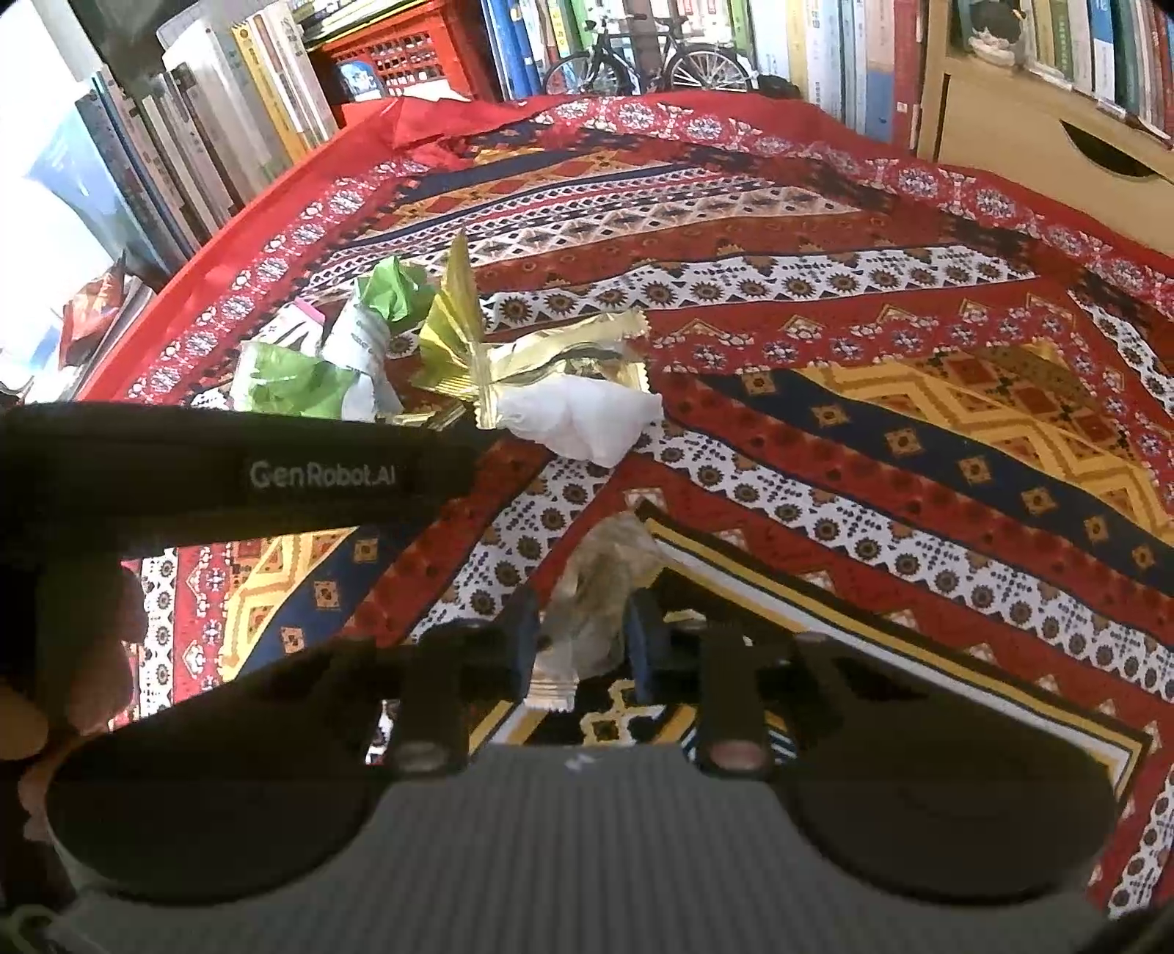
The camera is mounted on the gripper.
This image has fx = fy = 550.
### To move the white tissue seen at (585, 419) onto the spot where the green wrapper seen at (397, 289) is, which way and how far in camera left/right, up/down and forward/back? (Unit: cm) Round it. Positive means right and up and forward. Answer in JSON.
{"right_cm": -8, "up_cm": 6, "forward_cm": 3}

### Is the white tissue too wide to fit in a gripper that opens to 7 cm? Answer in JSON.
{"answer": false}

